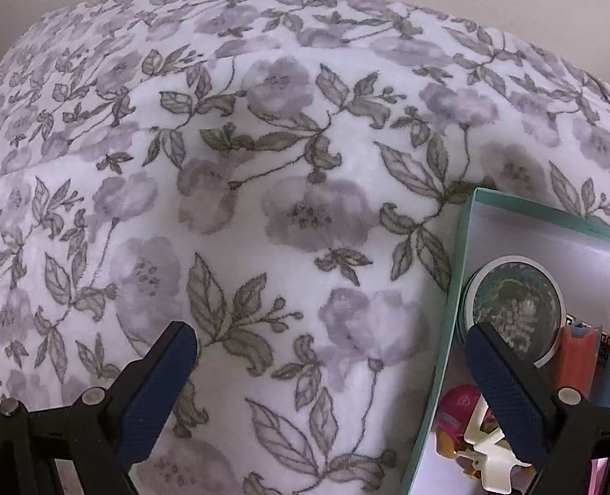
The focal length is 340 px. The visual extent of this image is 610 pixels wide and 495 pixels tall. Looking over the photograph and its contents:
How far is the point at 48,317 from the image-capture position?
21.8 centimetres

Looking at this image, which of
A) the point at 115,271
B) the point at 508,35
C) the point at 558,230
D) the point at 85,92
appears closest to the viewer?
the point at 558,230

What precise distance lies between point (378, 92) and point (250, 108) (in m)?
0.11

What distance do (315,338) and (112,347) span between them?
0.14 metres

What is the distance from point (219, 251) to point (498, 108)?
258 millimetres

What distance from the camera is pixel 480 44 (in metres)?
0.27

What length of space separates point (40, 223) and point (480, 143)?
396 millimetres

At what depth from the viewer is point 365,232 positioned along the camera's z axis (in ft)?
0.72

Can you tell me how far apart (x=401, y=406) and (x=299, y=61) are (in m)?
0.29

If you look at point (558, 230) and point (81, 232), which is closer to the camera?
point (558, 230)

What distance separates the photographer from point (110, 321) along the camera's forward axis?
21.4 centimetres

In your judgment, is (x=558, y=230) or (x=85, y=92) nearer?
(x=558, y=230)

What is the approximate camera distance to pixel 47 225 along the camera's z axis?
24.7 cm

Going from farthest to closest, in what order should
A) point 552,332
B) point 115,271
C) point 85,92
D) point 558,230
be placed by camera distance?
point 85,92, point 115,271, point 558,230, point 552,332

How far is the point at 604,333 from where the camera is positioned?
0.519 feet

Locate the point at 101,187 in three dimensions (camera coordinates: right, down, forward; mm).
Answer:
(-177, -49, 254)

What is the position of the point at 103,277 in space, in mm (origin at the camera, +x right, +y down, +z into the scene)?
(-153, 25, 226)

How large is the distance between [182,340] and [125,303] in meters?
0.14

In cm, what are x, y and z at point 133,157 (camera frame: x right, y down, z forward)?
(-14.9, -7.5, 26.0)

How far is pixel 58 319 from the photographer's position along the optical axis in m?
0.22

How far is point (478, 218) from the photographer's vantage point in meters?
0.21

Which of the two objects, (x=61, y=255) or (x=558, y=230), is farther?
(x=61, y=255)

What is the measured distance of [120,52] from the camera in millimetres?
327
